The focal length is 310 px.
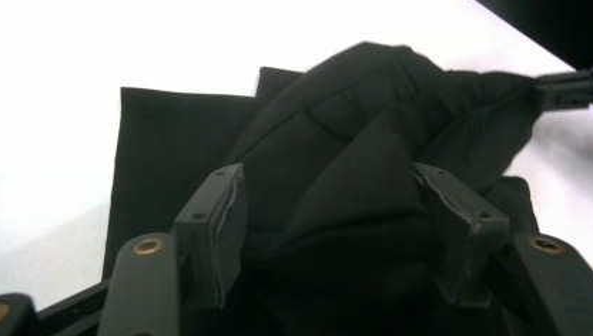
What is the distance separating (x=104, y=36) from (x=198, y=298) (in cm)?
20.0

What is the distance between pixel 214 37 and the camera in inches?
9.12

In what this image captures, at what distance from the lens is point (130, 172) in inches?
6.01

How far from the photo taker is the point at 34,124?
152mm

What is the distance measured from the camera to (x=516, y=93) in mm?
256

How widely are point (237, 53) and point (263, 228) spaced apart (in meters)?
0.142

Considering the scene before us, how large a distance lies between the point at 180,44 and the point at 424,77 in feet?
0.561

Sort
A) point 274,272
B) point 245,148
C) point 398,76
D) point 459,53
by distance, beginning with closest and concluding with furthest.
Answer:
point 274,272 < point 245,148 < point 398,76 < point 459,53

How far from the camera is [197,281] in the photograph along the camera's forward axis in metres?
0.072

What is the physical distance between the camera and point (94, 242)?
0.130 metres

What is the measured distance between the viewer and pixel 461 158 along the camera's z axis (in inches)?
8.35

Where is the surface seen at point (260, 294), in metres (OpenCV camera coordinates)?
(-0.014, 0.048, 0.117)

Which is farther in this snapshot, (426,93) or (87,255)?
(426,93)

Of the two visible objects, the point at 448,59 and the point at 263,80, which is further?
the point at 448,59

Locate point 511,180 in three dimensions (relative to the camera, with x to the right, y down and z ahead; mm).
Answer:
(165, 9, 236)

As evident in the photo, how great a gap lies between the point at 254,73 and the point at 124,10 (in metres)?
0.103

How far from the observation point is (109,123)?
16.5 centimetres

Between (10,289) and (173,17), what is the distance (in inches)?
7.75

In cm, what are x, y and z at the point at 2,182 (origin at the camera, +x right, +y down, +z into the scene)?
(-12.7, 0.6, 13.3)

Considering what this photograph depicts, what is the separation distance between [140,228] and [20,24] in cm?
15.5

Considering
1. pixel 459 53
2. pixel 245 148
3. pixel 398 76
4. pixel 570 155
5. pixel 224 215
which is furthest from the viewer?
pixel 459 53

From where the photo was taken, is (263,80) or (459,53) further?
(459,53)

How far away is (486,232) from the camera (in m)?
0.069
